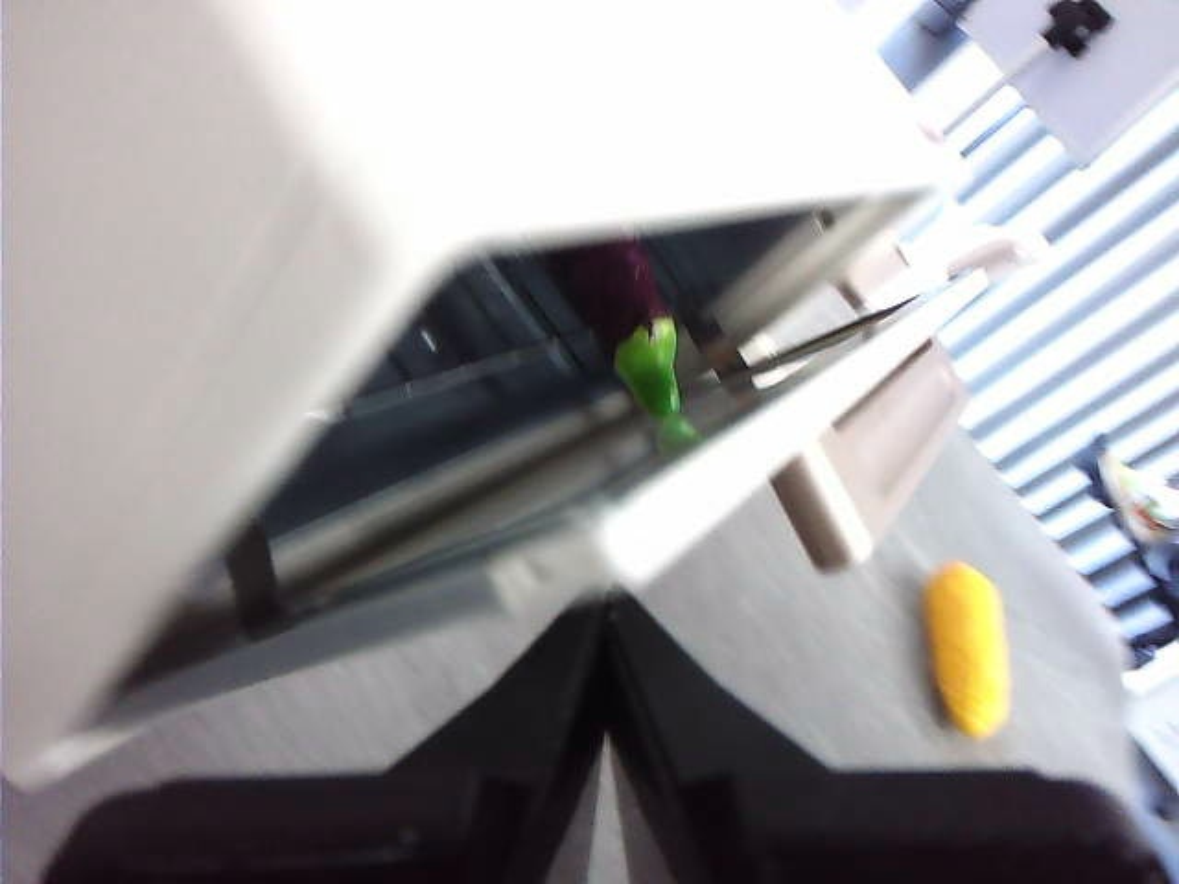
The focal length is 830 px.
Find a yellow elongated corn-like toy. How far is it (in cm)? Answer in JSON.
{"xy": [964, 606], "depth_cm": 54.6}
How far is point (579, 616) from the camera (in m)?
0.12
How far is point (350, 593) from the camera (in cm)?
13.1
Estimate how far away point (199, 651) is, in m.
0.17
